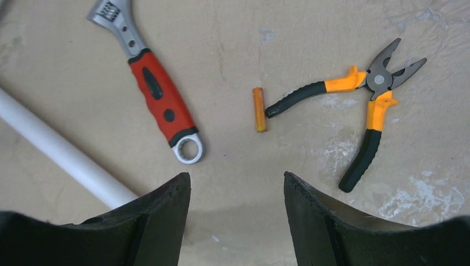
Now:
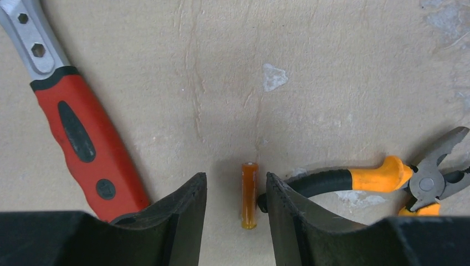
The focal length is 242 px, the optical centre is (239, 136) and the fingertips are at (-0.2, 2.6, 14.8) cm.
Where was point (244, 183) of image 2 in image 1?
[254, 100]
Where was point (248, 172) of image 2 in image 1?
[256, 92]
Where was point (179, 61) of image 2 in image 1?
[209, 37]
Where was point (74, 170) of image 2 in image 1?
[150, 105]
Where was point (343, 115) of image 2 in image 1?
[315, 49]
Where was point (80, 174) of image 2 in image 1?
[154, 107]
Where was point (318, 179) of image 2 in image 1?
[302, 89]
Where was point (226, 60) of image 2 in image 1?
[236, 30]
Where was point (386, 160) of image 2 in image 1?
[349, 71]
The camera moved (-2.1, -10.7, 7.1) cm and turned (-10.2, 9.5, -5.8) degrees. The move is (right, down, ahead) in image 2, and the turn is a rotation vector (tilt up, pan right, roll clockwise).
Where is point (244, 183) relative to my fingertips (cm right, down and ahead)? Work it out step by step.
In image 1: (254, 100)
Lens distortion: small
Without the rotation = (254, 100) rotated by (10.2, -9.5, 5.8) degrees = (220, 54)
Shift in y = 54 - 183 = -129 px
Pixels from centre = 54 - 136 = -82 px
Depth = (focal length * move down - pixels from centre * move ahead) / shift = (242 * (-10.7) - (-82) * 7.1) / (-129) = (-2589.4 - (-582.2)) / (-129) = -2007.2 / (-129) = 15.6 cm
Right of the camera = (x - centre x) * depth / focal length = (244 - 239) * 15.6 / 242 = 0.3 cm
Down from the camera = (y - centre y) * depth / focal length = (183 - 136) * 15.6 / 242 = 3.0 cm
From the fingertips = (right, down, depth) - fingertips = (0.3, 3.0, 15.6) - (-0.2, 2.6, 14.8) = (0.5, 0.4, 0.8) cm
If I closed now, would that point be between the fingertips? yes
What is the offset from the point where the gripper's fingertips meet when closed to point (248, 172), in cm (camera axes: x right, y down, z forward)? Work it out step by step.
In image 1: (256, 92)
Lens distortion: small
Without the rotation = (256, 92) rotated by (10.2, -9.5, 5.8) degrees = (222, 45)
Shift in y = 45 - 172 = -127 px
Pixels from centre = 45 - 136 = -91 px
Depth = (focal length * move down - pixels from centre * move ahead) / shift = (242 * (-10.7) - (-91) * 7.1) / (-127) = (-2589.4 - (-646.1)) / (-127) = -1943.3 / (-127) = 15.3 cm
Right of the camera = (x - centre x) * depth / focal length = (248 - 239) * 15.3 / 242 = 0.6 cm
Down from the camera = (y - centre y) * depth / focal length = (172 - 136) * 15.3 / 242 = 2.3 cm
From the fingertips = (right, down, depth) - fingertips = (0.6, 2.3, 15.3) - (-0.2, 2.6, 14.8) = (0.8, -0.3, 0.5) cm
If I closed now, would that point be between the fingertips? maybe
